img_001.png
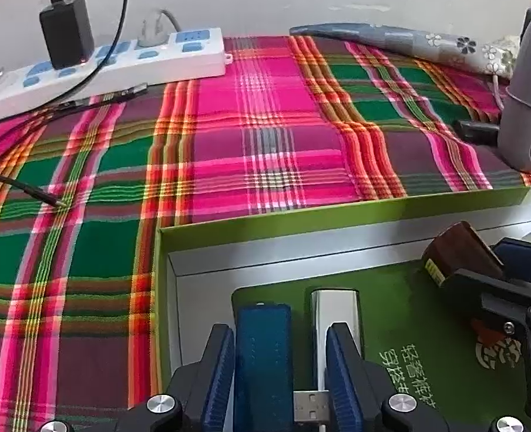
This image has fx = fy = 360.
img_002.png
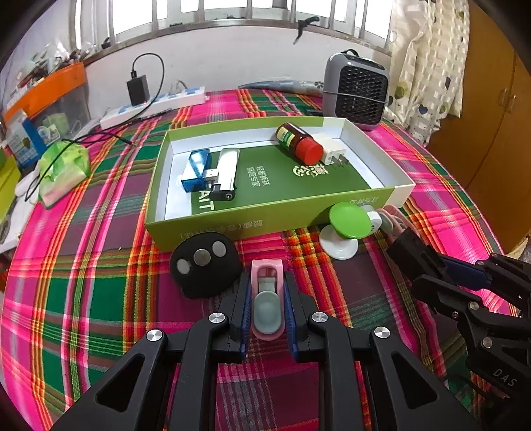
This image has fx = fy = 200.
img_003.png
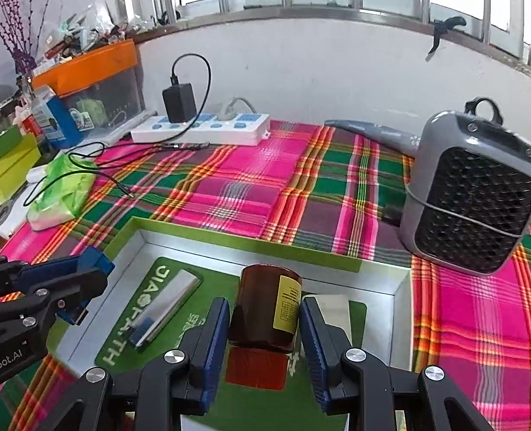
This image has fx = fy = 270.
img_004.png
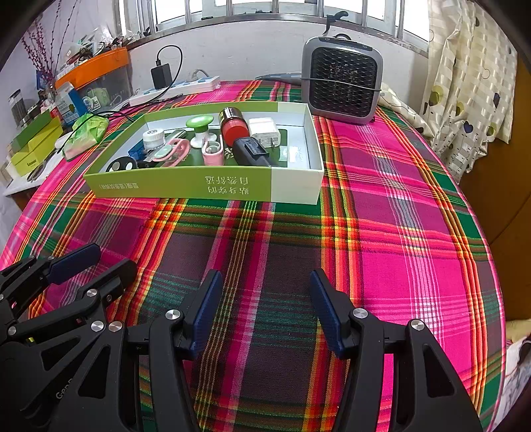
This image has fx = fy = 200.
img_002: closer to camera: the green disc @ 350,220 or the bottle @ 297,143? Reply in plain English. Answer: The green disc is closer to the camera.
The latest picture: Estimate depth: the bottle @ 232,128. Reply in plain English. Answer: Roughly 19.4 cm from the viewpoint.
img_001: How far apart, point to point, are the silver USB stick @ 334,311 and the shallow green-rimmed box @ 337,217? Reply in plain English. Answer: About 4.1 cm, straight-line.
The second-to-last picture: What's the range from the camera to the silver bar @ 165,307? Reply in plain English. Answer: 18.0 cm, roughly.
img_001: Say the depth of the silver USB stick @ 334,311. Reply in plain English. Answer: 14.5 cm or so.
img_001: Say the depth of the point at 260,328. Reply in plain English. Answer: 13.4 cm or so.
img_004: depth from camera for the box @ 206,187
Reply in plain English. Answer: Looks like 15.7 cm.
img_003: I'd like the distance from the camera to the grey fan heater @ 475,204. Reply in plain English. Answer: About 15.2 cm from the camera.
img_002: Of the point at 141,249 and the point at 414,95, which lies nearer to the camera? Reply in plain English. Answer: That's the point at 141,249.
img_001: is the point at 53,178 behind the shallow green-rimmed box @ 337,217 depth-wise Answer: Yes
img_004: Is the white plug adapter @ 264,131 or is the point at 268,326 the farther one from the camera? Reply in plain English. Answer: The white plug adapter @ 264,131 sits farther back.
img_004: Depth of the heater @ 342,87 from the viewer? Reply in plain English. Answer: Roughly 22.3 cm.
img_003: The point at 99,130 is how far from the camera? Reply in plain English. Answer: Roughly 52.4 cm from the viewpoint.
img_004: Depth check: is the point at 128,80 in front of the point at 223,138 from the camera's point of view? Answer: No
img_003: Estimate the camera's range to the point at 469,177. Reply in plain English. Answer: Maybe 14.4 cm.
